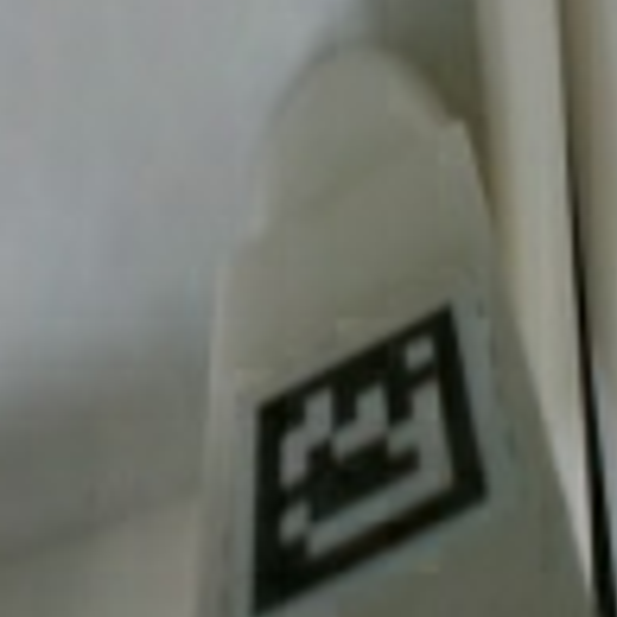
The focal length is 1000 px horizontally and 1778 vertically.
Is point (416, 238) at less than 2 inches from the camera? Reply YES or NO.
NO
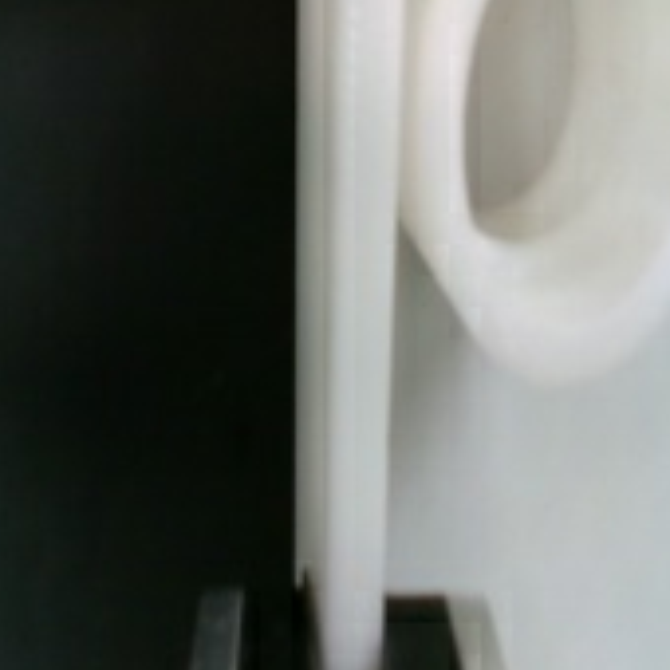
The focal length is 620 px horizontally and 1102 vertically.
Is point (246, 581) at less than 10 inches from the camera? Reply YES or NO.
YES
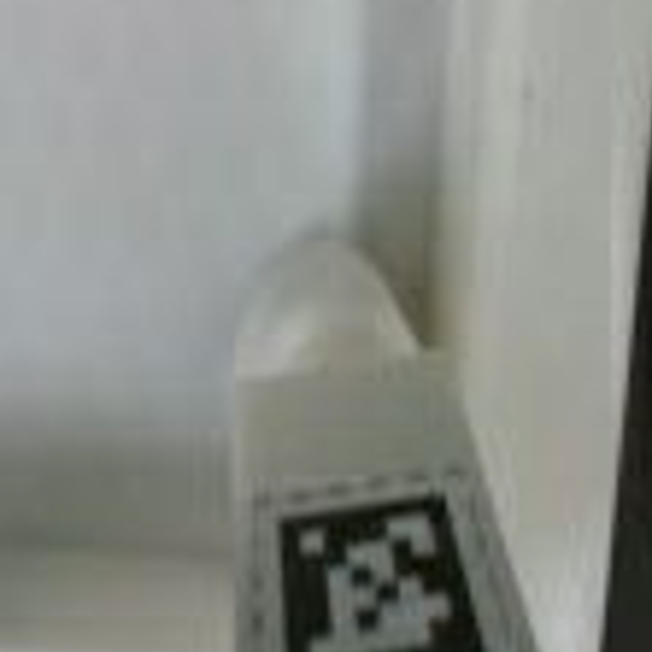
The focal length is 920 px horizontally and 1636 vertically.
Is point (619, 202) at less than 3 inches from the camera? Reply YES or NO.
NO
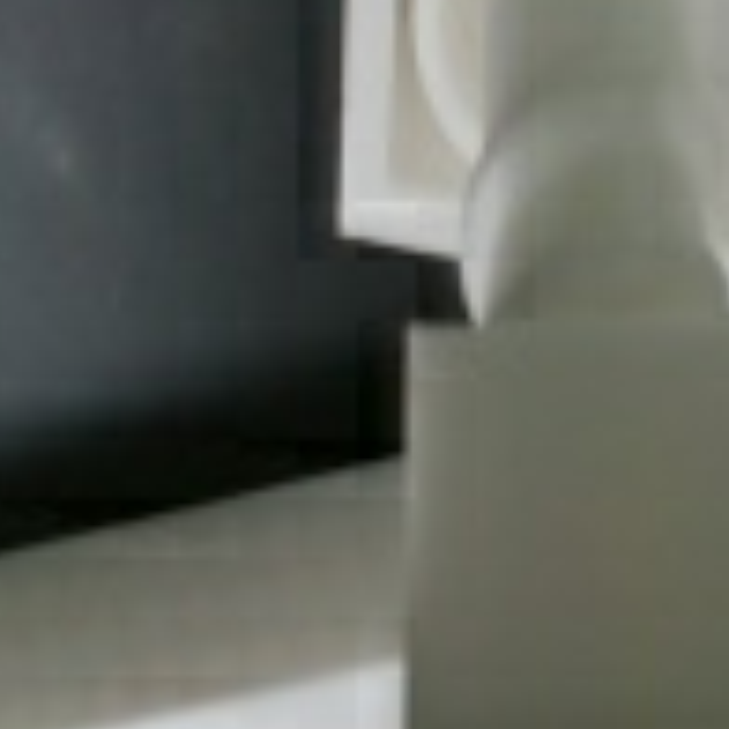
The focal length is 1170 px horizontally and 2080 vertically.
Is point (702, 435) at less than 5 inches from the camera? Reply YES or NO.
YES
